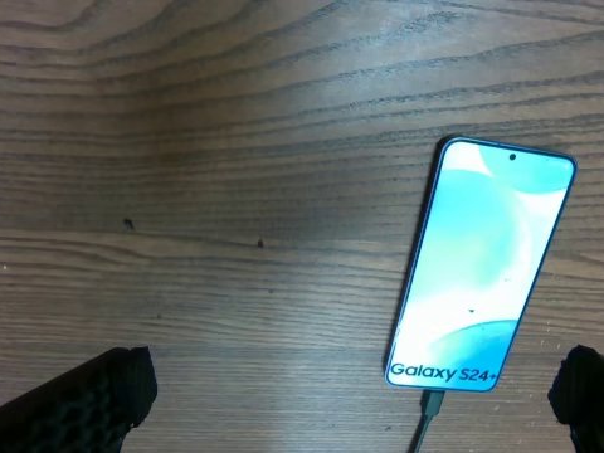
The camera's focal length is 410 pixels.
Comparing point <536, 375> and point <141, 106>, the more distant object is point <536, 375>.
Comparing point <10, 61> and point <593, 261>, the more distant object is point <593, 261>.
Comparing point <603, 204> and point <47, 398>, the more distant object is point <603, 204>.
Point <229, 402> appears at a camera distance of twenty-seven centimetres.
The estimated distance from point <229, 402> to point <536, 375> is twenty-one centimetres.
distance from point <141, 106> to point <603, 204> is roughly twenty-five centimetres
